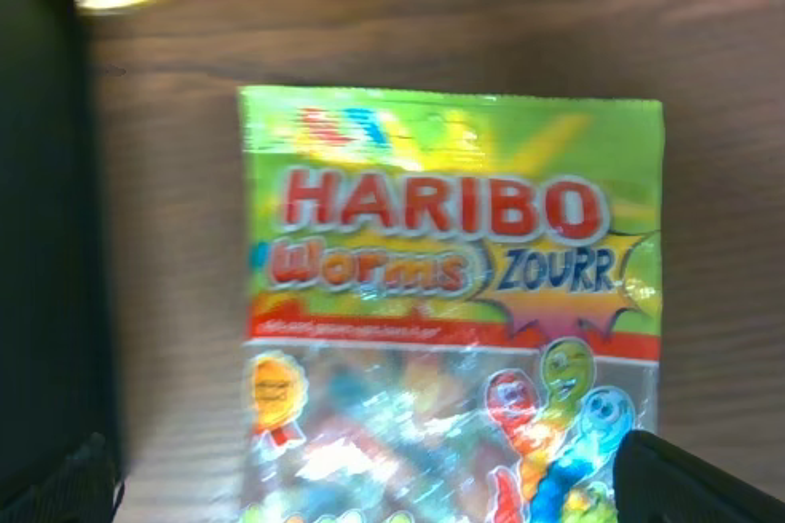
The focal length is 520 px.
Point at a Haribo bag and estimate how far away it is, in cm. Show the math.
Location: (450, 373)
Opposite edges: (249, 329), (657, 340)
Span in the image = √((657 − 249)² + (340 − 329)²) = 408 px
Physical span ≈ 13.1 cm
Depth = focal length × physical span ÷ span in the image = 520 × 13.1 ÷ 408 = 16.7 cm
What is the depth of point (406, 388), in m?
0.16
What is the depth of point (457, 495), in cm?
16.0
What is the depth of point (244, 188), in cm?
19.6
